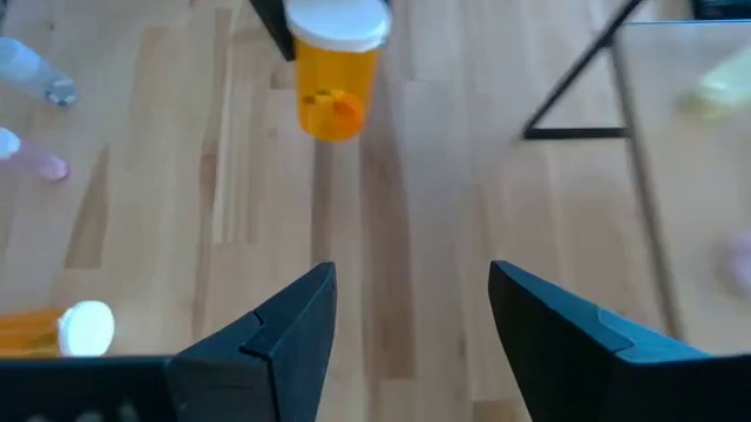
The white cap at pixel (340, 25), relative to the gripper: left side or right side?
left
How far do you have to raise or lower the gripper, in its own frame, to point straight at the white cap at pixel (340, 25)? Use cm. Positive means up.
+7.3
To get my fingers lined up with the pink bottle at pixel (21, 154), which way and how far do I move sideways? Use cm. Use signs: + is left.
+29.8
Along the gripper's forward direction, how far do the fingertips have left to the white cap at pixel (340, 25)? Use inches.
3.3
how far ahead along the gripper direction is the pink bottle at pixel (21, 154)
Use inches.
7.8
